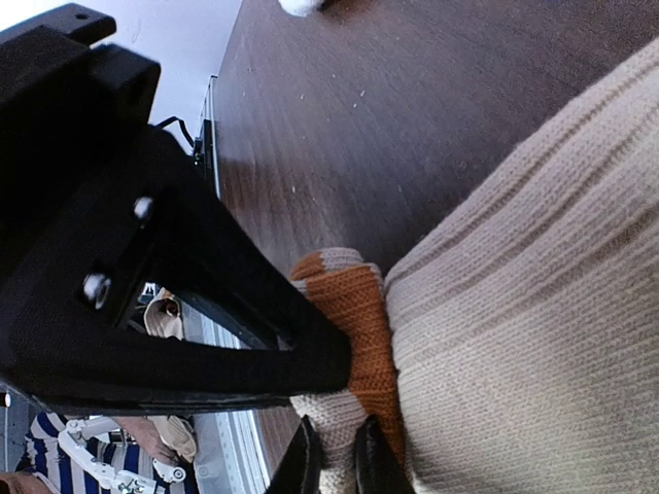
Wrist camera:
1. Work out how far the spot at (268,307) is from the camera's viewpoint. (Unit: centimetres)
Roughly 8.2 cm
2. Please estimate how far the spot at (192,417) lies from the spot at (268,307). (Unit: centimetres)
Roughly 55.5 cm
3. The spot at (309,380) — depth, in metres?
Roughly 0.078 m
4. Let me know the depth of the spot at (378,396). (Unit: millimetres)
Roughly 84 mm
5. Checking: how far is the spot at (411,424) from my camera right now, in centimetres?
Roughly 8.2 cm
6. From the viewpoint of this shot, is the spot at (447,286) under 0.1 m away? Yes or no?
Yes
